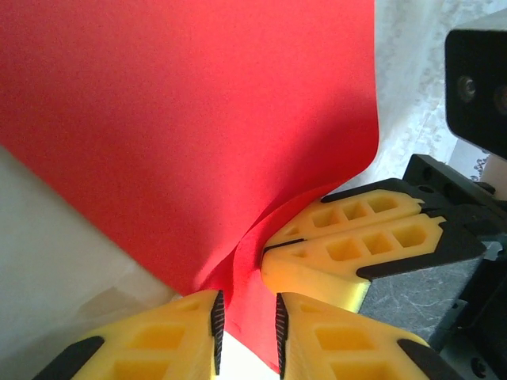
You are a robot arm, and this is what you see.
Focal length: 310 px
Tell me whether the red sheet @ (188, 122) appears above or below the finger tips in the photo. Above.
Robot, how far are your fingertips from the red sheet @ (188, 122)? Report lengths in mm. Approximately 57 mm.
